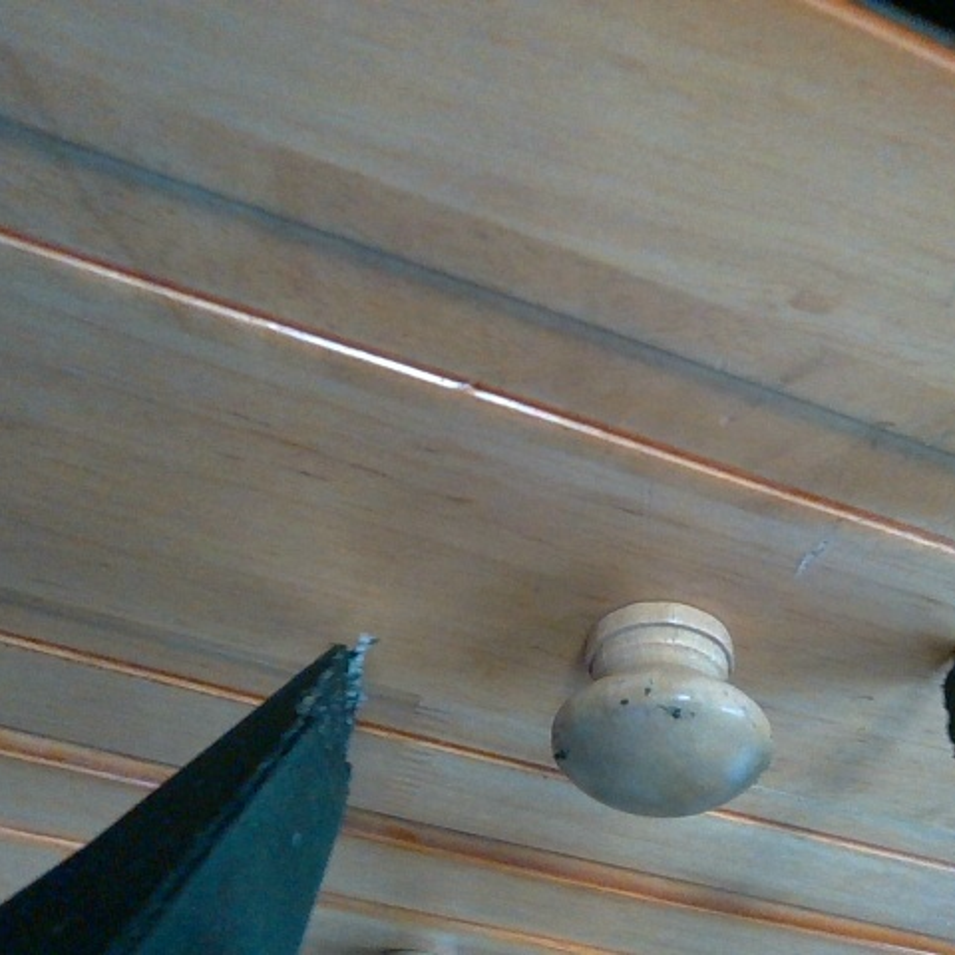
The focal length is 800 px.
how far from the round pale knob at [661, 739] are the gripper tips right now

Roughly 0.6 inches.

